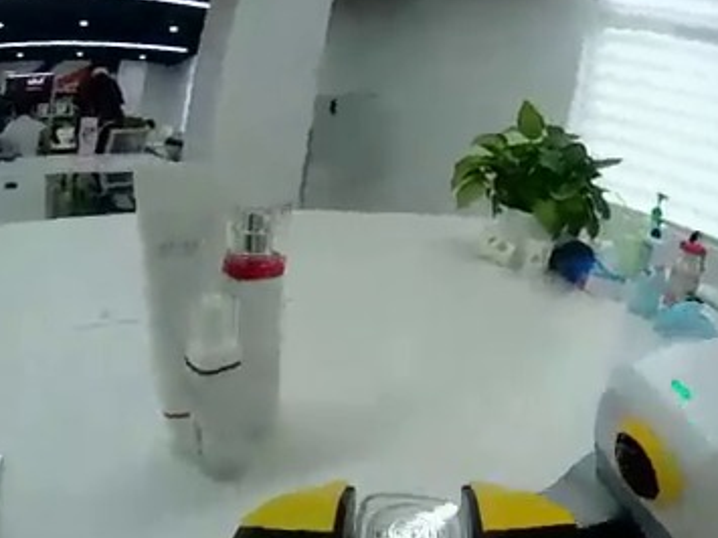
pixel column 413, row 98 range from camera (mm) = 2863
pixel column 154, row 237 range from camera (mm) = 215
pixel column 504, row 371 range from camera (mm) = 435
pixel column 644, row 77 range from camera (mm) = 1744
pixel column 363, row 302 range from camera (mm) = 577
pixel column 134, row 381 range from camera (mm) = 323
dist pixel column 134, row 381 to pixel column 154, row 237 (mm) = 175
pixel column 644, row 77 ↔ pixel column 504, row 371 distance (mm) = 2198
